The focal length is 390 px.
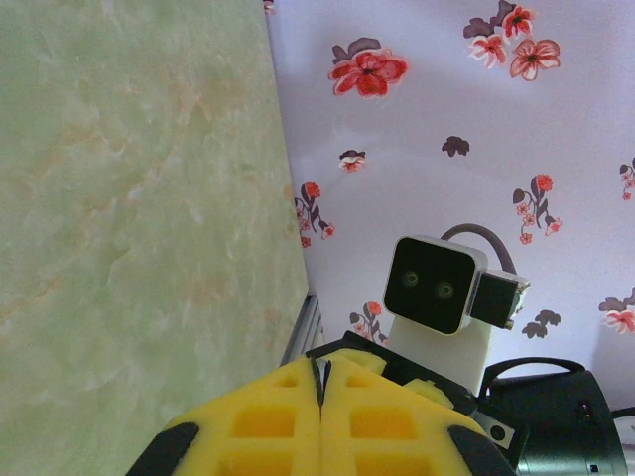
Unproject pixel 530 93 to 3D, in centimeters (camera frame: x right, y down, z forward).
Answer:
(32.0, -21.7, 58.2)

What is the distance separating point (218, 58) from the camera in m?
0.365

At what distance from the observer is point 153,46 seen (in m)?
0.256

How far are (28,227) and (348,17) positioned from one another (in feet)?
1.833

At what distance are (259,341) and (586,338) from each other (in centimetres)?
61.6

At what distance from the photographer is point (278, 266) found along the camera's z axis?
49.6 cm

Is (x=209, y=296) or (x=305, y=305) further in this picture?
(x=305, y=305)

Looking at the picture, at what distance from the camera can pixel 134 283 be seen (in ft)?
0.708

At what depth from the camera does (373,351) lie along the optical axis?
19.1 centimetres

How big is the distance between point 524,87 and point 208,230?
527 mm

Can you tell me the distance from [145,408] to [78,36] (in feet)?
0.646

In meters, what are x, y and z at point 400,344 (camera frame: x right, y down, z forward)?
(0.043, 0.056, 0.202)

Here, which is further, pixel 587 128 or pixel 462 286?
pixel 587 128

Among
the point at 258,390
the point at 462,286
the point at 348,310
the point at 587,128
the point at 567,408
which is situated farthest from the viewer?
the point at 348,310

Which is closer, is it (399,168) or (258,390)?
(258,390)

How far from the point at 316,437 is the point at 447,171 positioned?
2.052ft

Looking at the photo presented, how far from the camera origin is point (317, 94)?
61.9cm

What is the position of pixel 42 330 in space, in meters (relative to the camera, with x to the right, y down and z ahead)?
(-0.111, 0.038, 0.156)

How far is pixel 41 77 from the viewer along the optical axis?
16.6 cm

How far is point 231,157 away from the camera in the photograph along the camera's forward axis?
37.3 centimetres

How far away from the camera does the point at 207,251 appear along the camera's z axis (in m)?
0.308

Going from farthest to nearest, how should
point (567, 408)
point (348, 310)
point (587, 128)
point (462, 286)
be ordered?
point (348, 310)
point (587, 128)
point (567, 408)
point (462, 286)

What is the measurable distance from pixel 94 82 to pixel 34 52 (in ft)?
0.113
